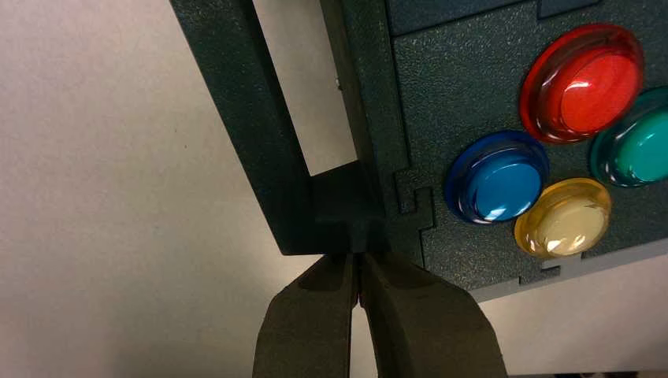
How far are the surface at [411, 56] and the surface at [312, 285] from each other? Answer: It comes to 6.6 cm.
Work out how far the surface at [312, 285] is from the camera's viewpoint. Answer: The surface at [312, 285] sits about 9.2 cm away.
What's the camera's distance to the surface at [170, 75]? Answer: 16.3 cm from the camera.
